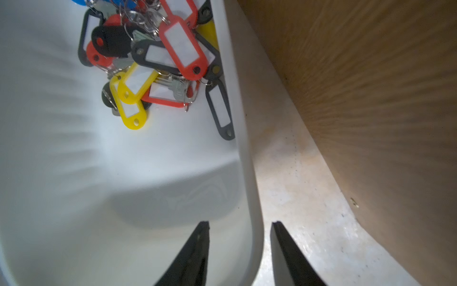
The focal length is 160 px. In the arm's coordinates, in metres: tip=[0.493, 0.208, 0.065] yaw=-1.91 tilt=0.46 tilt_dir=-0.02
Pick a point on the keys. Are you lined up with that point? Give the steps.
Keys: pixel (158, 61)
Where the gripper would land: (242, 199)
Error right in the picture ≈ -0.063 m
Error up in the picture ≈ 0.106 m
Picture right, in the arm's axes = (cos(yaw), sin(yaw)) = (cos(-1.91), sin(-1.91)) = (-0.333, -0.943)
Picture up, in the arm's axes = (-sin(yaw), cos(yaw)) = (0.943, -0.333)
Move = error right × picture right + error up × picture up = -0.063 × (-0.333, -0.943) + 0.106 × (0.943, -0.333) = (0.121, 0.024) m
New position = tip + move = (0.493, 0.208) + (0.121, 0.024) = (0.614, 0.232) m
Distance to move = √(0.121² + 0.024²) = 0.123 m
Lined up (within 0.02 m)? 0.123 ≥ 0.02, so no
